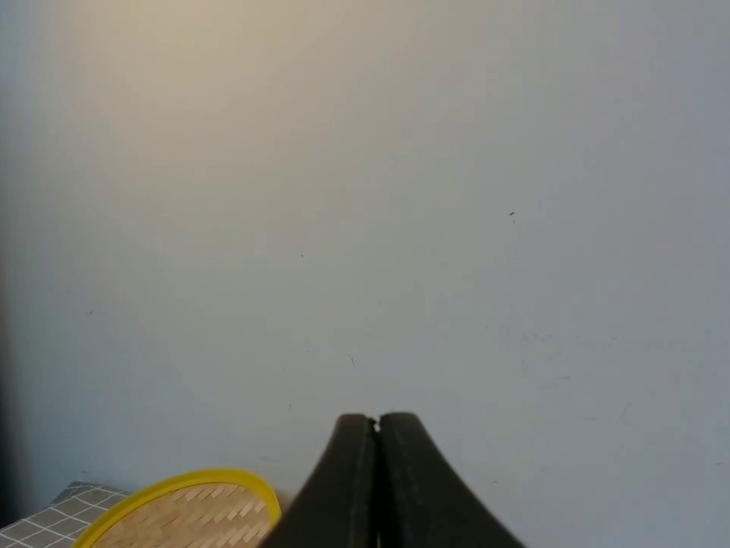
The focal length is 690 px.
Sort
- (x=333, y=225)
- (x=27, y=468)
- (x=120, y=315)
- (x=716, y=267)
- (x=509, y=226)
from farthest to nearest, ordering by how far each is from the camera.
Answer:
(x=27, y=468)
(x=120, y=315)
(x=333, y=225)
(x=509, y=226)
(x=716, y=267)

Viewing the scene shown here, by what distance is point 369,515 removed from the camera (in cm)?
8.7

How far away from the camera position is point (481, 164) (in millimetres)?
671

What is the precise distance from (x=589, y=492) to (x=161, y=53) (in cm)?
70.8

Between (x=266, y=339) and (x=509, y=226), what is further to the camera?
(x=266, y=339)

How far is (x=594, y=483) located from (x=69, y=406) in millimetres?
821

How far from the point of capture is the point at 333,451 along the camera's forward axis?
0.097m

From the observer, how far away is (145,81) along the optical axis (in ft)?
2.926

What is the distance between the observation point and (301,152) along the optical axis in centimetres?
78.0

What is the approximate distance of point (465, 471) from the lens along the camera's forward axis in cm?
74.2

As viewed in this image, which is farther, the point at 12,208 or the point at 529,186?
the point at 12,208

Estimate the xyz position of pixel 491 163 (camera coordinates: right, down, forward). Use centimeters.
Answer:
(12.1, -10.6, 66.6)

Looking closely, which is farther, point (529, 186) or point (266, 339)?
point (266, 339)

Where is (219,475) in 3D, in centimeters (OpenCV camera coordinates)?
(-18.9, 26.2, 89.1)

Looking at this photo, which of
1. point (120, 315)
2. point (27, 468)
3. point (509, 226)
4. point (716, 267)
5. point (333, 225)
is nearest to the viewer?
point (716, 267)

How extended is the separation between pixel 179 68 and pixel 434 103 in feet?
1.162

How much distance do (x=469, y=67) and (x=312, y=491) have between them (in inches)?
24.57

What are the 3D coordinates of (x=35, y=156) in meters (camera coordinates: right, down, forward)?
(-0.496, -0.177, 1.040)

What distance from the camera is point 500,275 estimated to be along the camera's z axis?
2.235ft

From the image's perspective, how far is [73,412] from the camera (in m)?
1.101

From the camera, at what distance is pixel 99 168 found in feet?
3.176

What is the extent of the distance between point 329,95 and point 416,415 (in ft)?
1.191

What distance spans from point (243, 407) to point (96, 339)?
29.3cm
